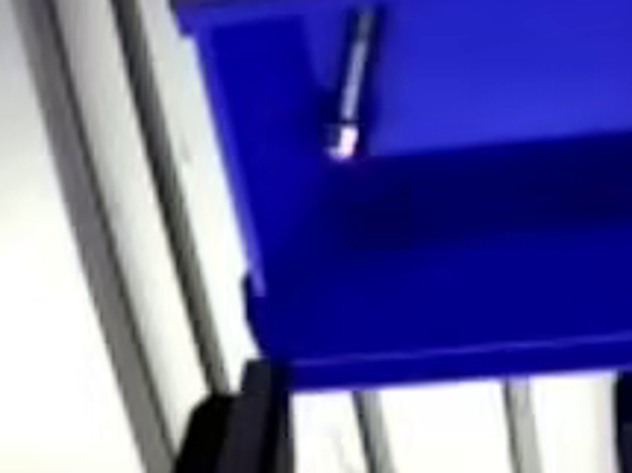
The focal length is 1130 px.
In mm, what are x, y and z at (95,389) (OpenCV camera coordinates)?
(-76, 52, 381)

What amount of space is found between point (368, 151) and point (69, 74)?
9.8 centimetres

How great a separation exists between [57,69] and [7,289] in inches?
3.10

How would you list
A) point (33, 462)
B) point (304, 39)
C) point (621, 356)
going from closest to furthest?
point (621, 356)
point (304, 39)
point (33, 462)

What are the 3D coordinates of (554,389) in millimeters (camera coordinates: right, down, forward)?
(76, 49, 355)

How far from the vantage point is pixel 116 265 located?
372 millimetres

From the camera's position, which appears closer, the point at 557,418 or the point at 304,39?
the point at 304,39

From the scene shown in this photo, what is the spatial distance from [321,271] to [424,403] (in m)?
0.07

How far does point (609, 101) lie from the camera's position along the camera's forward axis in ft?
1.02

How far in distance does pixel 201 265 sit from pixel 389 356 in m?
0.10

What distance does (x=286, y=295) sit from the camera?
314mm

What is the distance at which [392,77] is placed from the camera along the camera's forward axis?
12.73 inches

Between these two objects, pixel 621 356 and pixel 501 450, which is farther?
pixel 501 450

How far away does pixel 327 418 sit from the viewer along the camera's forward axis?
1.240ft

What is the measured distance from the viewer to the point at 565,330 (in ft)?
0.90

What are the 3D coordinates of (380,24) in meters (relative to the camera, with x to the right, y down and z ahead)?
(0.018, -0.060, 0.317)

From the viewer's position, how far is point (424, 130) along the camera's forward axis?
328 mm

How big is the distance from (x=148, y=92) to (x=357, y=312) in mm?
102

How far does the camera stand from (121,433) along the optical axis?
1.268ft

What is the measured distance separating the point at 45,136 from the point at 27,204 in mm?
25

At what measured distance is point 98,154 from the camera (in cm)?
35.7

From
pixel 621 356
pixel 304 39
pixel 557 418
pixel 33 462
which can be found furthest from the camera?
pixel 33 462

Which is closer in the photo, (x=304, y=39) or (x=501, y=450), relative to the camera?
(x=304, y=39)
